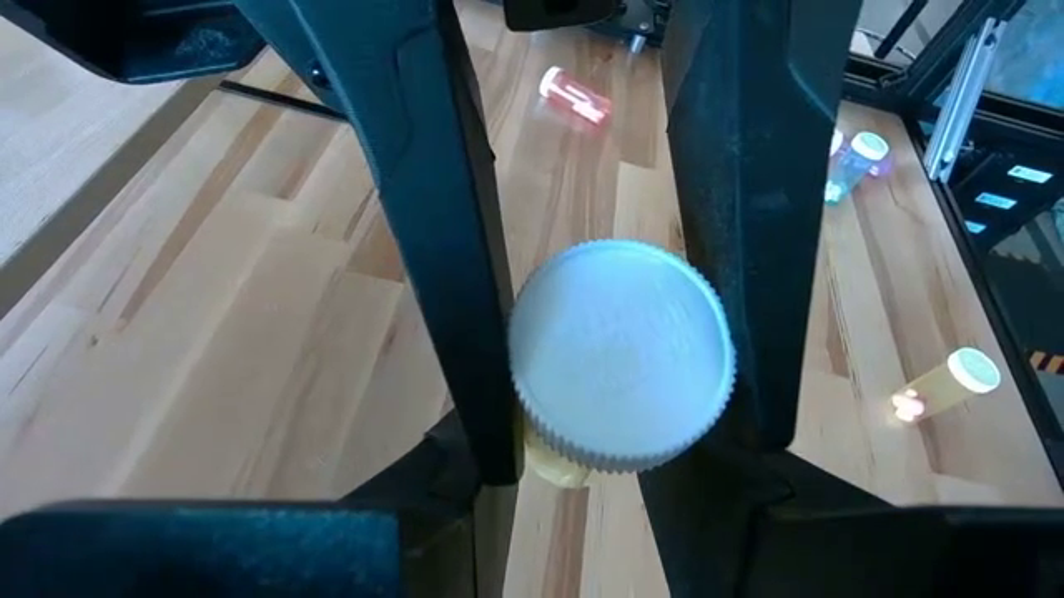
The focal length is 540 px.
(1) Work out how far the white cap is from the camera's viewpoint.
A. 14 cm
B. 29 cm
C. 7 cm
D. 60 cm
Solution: C. 7 cm
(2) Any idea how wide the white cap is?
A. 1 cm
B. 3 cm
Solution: B. 3 cm
